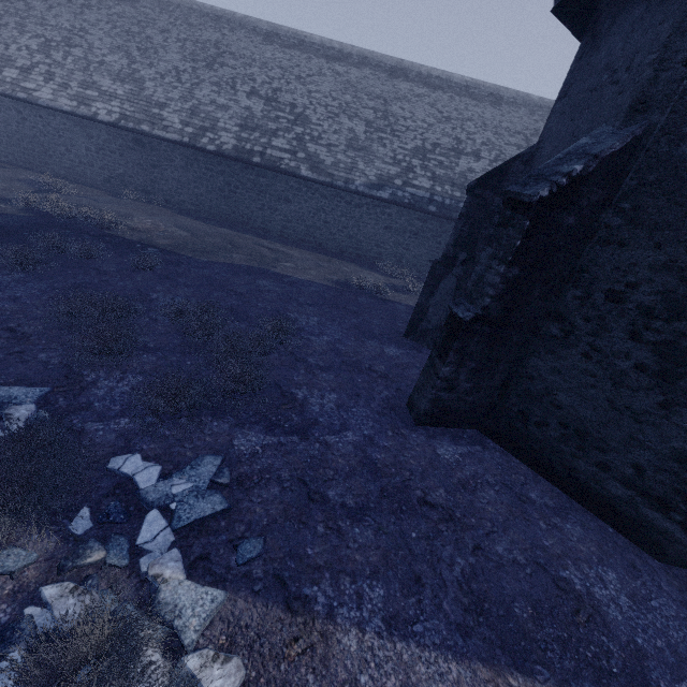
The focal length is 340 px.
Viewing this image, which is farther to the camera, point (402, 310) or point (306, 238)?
point (306, 238)

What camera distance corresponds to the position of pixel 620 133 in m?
4.43

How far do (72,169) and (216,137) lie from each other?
23.7ft

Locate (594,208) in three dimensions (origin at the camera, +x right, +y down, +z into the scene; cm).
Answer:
(348, -187, 477)

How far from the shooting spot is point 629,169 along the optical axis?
450cm

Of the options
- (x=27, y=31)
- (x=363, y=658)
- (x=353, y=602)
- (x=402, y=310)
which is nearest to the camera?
(x=363, y=658)

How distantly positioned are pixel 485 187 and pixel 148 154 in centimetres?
1512

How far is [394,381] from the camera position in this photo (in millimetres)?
7500

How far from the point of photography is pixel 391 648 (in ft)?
10.7

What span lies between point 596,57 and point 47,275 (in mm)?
11604

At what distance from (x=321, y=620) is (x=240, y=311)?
6.77 m

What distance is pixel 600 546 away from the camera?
493cm

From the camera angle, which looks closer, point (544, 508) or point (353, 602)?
point (353, 602)

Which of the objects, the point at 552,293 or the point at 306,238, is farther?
the point at 306,238

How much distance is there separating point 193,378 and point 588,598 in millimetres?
6404

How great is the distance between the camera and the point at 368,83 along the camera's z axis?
17484 millimetres

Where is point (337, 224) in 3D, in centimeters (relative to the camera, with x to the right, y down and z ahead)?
(-27, -545, 1579)

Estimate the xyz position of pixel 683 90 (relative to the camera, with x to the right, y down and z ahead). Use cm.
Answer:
(401, -298, 405)

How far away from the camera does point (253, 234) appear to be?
1562 cm

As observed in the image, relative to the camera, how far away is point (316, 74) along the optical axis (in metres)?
17.2

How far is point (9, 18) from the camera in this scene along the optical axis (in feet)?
53.4

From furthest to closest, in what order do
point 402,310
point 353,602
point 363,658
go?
1. point 402,310
2. point 353,602
3. point 363,658

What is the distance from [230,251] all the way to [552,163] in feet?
34.6
